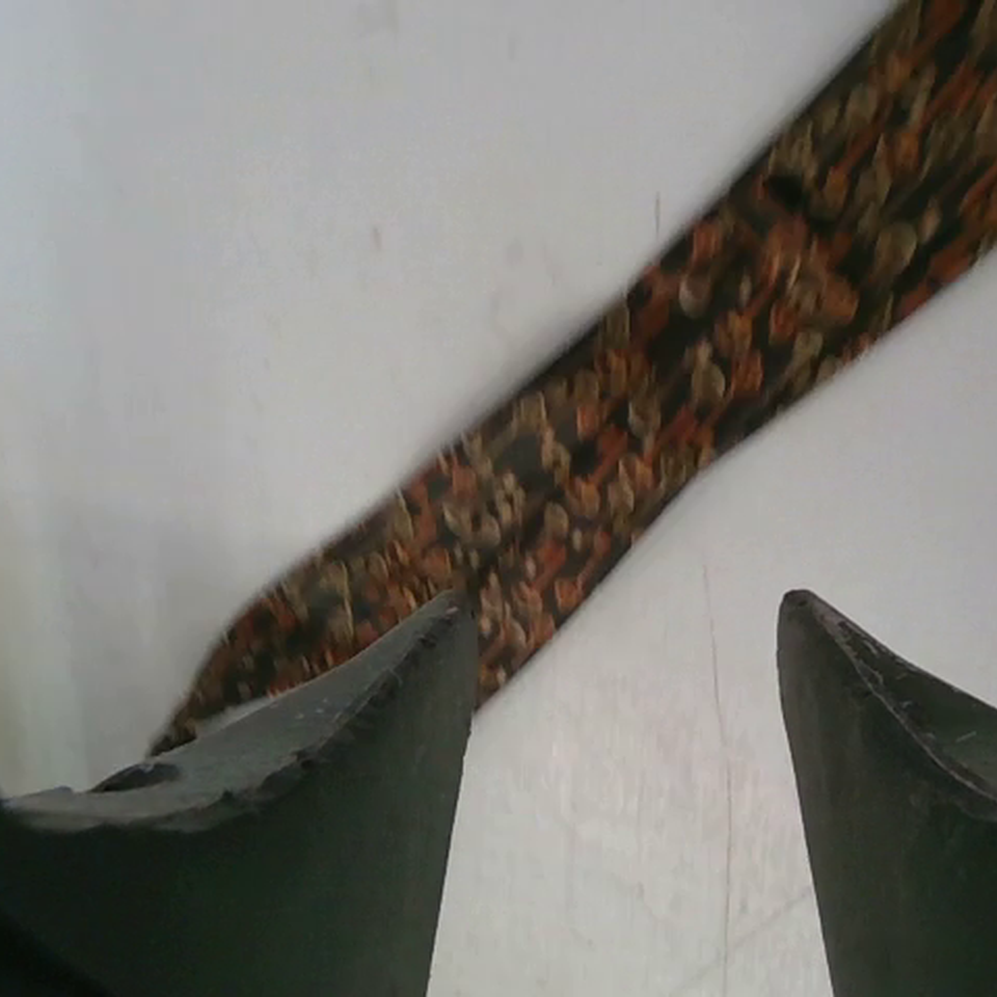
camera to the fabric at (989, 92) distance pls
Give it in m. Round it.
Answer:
Roughly 0.23 metres
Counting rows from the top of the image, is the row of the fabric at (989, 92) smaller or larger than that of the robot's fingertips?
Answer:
Smaller
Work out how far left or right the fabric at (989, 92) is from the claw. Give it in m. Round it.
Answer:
0.10 metres to the right
